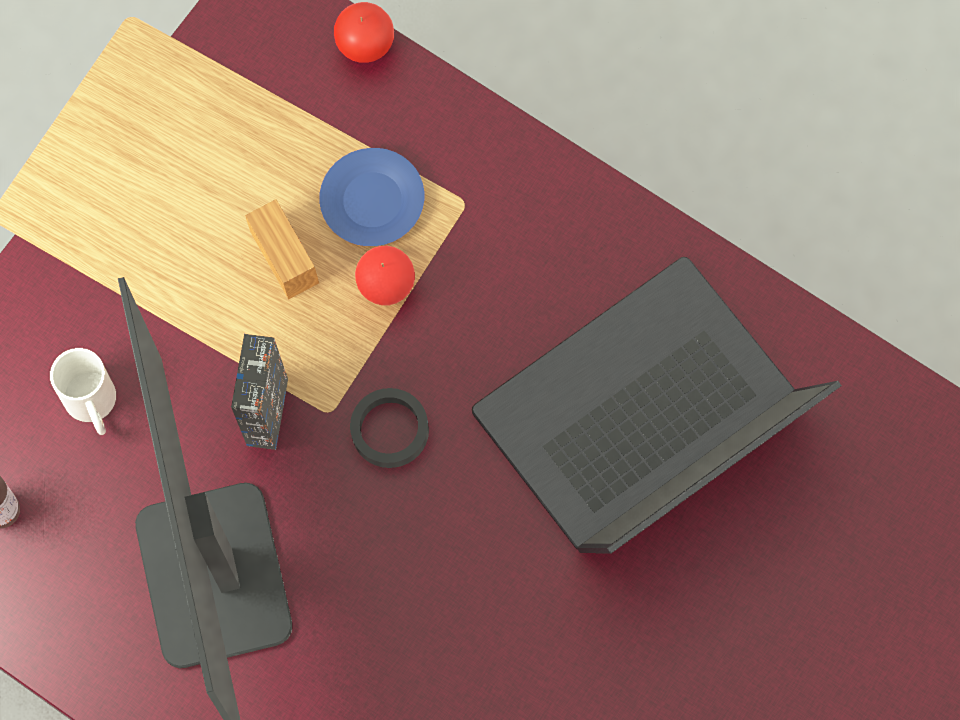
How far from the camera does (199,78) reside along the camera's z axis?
13.633 feet

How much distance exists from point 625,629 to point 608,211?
0.568 metres

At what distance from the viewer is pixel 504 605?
12.838ft

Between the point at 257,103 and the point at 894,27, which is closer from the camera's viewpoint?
the point at 257,103

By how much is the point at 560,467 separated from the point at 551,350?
0.523ft

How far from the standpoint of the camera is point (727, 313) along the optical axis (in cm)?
400.9

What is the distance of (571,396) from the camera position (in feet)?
13.066

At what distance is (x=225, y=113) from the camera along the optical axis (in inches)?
162.91

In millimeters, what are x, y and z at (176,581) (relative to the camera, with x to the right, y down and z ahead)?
(-389, 284, 3931)

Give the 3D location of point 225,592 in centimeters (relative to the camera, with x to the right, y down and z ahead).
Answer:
(-32.6, 29.8, 392.4)

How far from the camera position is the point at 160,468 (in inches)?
138.35

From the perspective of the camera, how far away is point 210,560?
3769mm

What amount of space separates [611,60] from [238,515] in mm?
1334

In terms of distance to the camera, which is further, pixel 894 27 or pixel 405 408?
pixel 894 27

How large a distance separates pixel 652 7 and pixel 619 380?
1.180 metres

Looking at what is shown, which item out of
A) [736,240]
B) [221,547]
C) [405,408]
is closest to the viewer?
[221,547]

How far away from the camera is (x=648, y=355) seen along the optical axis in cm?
399.5

